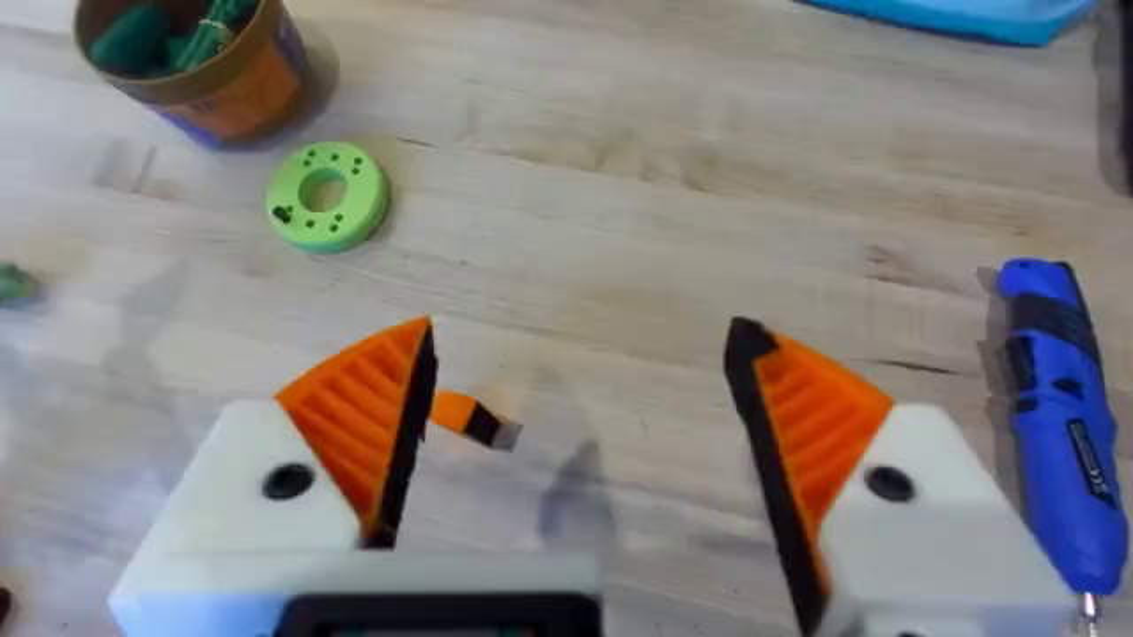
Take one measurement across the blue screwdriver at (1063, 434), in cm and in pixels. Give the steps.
Physical span ≈ 20.0 cm
Edges: (1041, 261), (1085, 594)
Apparent span = √((1085 − 1041)² + (594 − 261)²) = 336 px
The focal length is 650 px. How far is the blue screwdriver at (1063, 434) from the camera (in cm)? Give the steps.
Depth = focal length × physical span / apparent span = 650 × 20.0 / 336 = 38.7 cm
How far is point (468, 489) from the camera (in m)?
0.43
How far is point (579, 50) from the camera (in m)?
0.54
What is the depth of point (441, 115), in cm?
52.6
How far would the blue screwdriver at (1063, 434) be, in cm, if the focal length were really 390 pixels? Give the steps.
Depth = focal length × physical span / apparent span = 390 × 20.0 / 336 = 23.2 cm
